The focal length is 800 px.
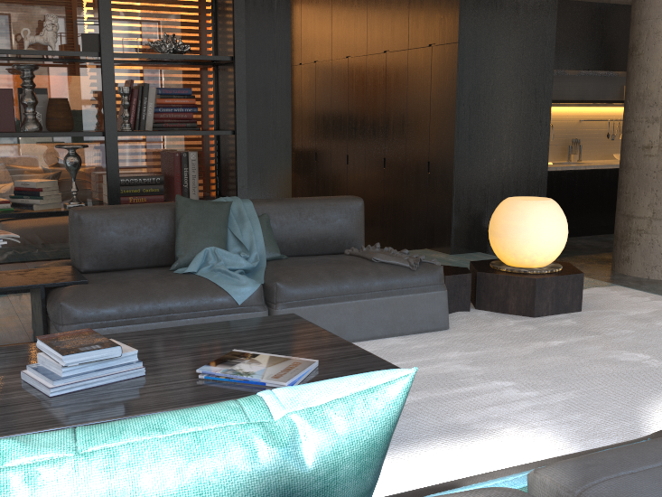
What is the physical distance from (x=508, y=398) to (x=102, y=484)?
2640mm

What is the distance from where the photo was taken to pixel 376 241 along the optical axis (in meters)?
7.87

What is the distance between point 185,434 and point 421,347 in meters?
3.17

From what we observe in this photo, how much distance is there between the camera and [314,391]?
0.97 metres

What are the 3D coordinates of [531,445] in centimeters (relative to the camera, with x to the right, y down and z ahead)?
(70, 69, 281)

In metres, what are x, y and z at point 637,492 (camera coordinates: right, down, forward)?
(0.37, 0.30, 0.97)

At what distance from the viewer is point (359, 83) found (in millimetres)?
7950

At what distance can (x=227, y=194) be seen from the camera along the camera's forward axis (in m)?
6.21

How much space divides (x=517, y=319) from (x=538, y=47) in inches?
126

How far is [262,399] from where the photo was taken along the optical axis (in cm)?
98

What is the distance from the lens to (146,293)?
11.8 ft

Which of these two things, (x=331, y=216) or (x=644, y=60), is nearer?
(x=331, y=216)

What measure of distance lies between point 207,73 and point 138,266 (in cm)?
252

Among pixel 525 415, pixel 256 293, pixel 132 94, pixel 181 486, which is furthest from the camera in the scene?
pixel 132 94

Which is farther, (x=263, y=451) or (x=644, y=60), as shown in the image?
(x=644, y=60)

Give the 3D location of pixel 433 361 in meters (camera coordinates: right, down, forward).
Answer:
(0.48, 0.53, 3.77)

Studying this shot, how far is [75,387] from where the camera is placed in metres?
2.39

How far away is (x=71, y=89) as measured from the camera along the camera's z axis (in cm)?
574

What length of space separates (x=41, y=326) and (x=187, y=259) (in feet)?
2.51

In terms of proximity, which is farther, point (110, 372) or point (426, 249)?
point (426, 249)

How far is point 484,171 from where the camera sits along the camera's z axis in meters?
6.82

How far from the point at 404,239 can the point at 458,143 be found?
1.16 m

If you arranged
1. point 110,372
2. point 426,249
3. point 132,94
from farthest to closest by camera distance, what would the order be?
point 426,249 > point 132,94 > point 110,372
